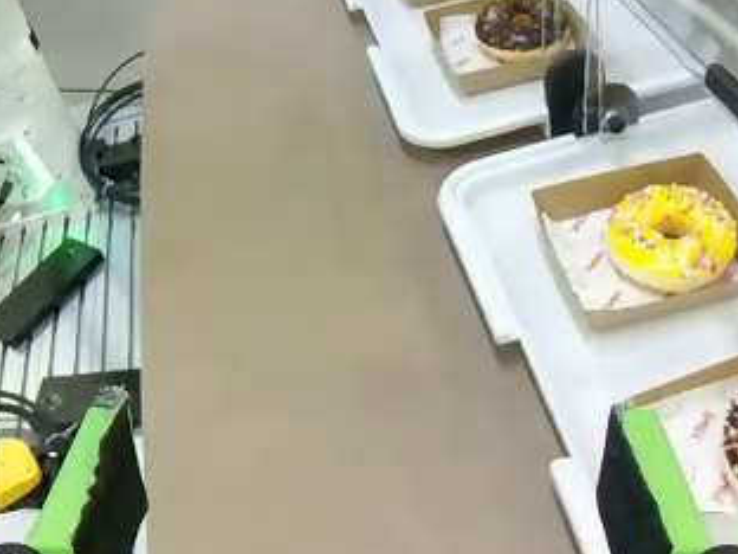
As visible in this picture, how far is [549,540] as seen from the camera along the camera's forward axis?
487 millimetres

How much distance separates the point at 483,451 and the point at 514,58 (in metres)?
0.413

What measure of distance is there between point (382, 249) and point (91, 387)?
0.330m

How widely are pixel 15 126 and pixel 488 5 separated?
57.9 cm

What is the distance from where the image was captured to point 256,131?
32.23 inches

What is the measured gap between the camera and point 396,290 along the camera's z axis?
0.645m

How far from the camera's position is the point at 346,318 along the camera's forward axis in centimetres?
63.4

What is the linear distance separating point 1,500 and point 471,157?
519 millimetres

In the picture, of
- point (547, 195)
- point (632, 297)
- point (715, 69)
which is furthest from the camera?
point (547, 195)

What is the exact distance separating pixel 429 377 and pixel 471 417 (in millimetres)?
45

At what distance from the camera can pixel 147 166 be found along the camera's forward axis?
31.92 inches

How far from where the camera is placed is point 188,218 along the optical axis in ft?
2.448

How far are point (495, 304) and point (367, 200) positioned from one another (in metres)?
0.183

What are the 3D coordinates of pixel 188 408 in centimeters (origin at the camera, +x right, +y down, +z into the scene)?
(-12.8, 9.5, 60.1)

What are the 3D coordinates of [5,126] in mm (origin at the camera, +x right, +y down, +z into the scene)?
(-443, -177, 971)

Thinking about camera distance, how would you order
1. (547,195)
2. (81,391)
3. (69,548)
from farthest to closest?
(81,391)
(547,195)
(69,548)

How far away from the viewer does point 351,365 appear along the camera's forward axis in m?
0.604

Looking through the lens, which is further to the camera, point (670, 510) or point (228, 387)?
point (228, 387)

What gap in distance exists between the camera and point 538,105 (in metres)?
0.739

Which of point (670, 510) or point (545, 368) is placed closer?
point (670, 510)

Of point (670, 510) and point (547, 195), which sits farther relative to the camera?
point (547, 195)

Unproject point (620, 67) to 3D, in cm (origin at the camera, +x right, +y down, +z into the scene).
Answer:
(21.6, -17.4, 69.4)

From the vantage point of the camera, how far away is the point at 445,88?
31.26 inches
